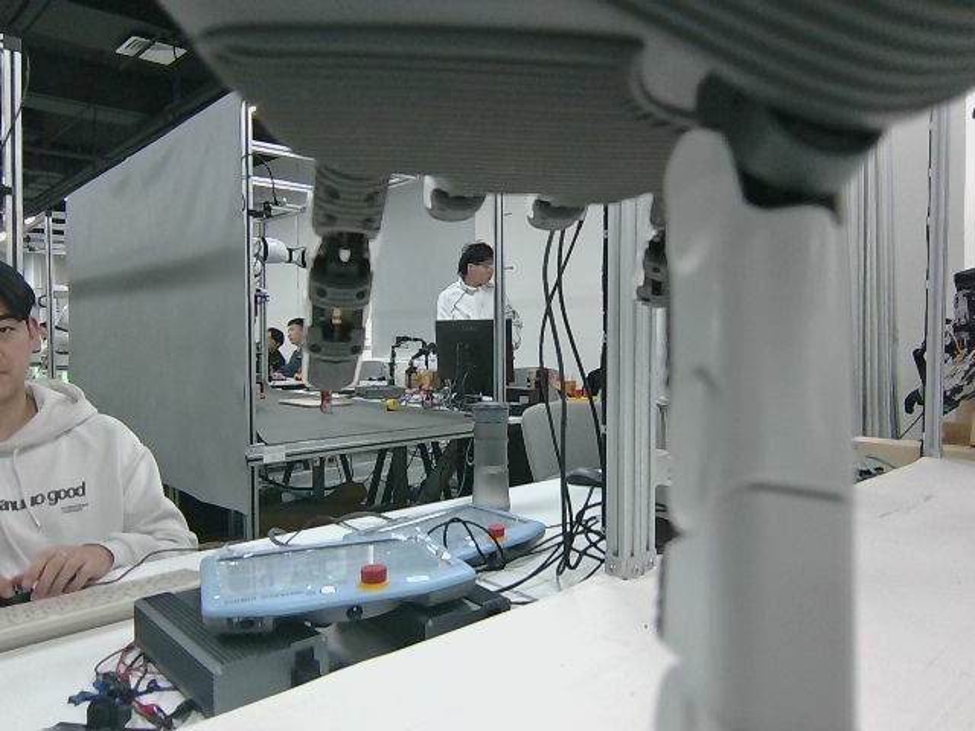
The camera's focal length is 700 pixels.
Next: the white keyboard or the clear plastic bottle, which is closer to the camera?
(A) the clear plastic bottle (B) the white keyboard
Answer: B
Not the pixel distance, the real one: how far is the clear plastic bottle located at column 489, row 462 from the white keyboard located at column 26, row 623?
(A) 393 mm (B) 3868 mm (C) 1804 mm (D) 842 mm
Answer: D
